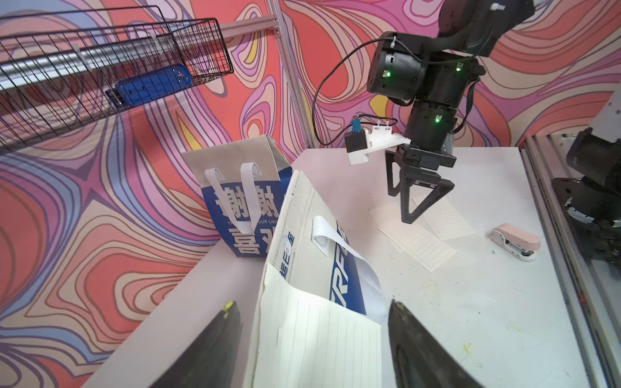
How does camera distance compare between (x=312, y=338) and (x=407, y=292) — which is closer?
(x=312, y=338)

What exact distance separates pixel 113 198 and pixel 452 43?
628 mm

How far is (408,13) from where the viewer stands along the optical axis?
589mm

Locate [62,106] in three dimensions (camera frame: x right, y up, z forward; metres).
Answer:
(-0.433, 0.136, 0.377)

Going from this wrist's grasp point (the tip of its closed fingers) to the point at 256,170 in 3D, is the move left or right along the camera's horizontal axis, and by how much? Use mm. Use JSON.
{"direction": "left", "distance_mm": 99}

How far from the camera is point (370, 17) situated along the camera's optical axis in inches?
25.00

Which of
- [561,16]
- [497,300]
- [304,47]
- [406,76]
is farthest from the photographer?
[304,47]

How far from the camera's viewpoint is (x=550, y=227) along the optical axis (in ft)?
1.33

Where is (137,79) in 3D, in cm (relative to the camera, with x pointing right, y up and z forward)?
(-26.0, 15.5, 32.4)

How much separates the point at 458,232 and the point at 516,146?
0.43 m

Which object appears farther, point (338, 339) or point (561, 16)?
point (561, 16)

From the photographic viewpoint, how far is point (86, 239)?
411mm

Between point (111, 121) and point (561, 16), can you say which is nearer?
point (111, 121)

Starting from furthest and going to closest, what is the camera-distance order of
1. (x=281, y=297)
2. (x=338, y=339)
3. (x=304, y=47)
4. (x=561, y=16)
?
(x=304, y=47) → (x=561, y=16) → (x=338, y=339) → (x=281, y=297)

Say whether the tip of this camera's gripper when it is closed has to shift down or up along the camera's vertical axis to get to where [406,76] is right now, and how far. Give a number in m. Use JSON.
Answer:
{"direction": "up", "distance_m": 0.190}

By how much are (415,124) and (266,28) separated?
0.66 meters

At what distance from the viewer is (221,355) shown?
7.7 cm

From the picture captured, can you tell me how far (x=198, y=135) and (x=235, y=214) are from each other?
0.27 m

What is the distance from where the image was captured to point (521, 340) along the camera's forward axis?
29.2 centimetres

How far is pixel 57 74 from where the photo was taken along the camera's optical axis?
33.9 cm

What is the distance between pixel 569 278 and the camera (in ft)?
1.10

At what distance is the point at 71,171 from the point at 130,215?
12.1cm

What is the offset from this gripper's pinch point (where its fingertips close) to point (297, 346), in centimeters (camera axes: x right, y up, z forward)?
(-1.0, -4.6, 4.9)

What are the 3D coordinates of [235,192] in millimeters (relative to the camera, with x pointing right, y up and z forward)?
(-152, -4, 437)

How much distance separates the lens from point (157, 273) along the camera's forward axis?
1.696ft

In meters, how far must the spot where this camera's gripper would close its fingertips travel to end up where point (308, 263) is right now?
0.11

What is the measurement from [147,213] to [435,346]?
596 mm
